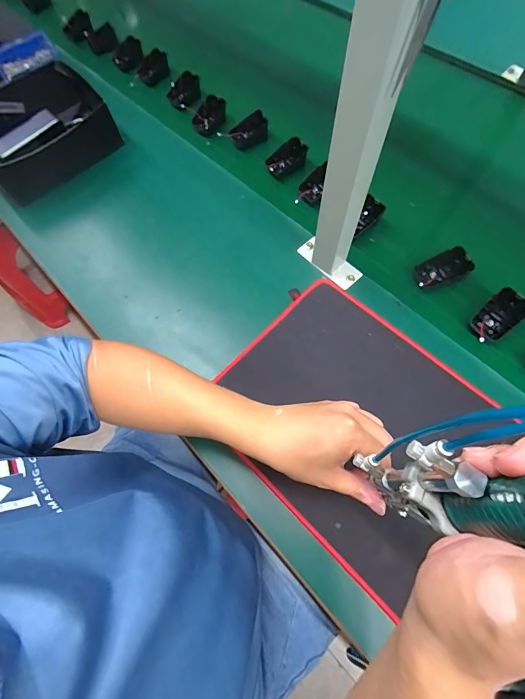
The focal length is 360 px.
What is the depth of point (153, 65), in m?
0.74
